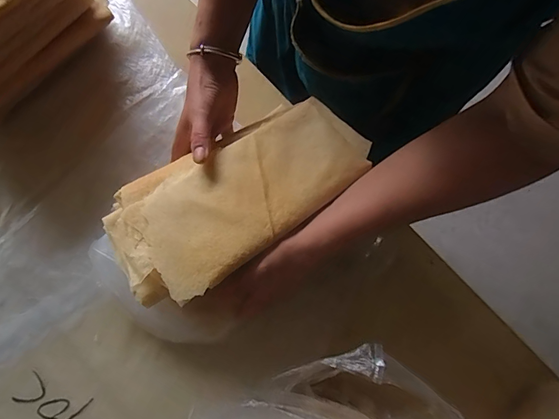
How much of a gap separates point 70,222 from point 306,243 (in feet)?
1.190

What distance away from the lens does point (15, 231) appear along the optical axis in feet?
1.688

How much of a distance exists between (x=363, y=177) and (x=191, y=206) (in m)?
0.182

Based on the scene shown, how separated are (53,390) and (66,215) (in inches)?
9.40

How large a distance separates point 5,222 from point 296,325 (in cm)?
44.7

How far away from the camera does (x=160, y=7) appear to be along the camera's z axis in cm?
66.8

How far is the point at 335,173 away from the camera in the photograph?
41.2 cm

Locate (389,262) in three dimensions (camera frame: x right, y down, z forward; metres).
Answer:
(0.159, 0.076, 0.591)

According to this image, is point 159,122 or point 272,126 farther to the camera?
point 159,122

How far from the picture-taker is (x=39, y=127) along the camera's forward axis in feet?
1.803

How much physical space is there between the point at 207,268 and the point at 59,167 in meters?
0.336

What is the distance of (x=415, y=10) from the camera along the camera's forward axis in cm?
24.6

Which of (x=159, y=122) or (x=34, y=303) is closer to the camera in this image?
(x=34, y=303)

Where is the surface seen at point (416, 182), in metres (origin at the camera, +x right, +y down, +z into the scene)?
(0.122, -0.026, 0.366)

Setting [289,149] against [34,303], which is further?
[34,303]

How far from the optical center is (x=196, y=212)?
397 mm

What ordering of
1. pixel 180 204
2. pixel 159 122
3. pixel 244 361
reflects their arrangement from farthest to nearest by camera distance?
pixel 159 122, pixel 244 361, pixel 180 204

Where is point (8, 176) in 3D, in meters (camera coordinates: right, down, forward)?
(-0.409, -0.050, 0.528)

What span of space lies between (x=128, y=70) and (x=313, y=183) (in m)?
0.402

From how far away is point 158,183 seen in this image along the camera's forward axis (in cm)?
42.0

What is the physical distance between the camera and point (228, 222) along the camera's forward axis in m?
0.393

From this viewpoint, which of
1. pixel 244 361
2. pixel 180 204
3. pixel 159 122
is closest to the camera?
pixel 180 204

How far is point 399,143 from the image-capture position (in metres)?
0.606
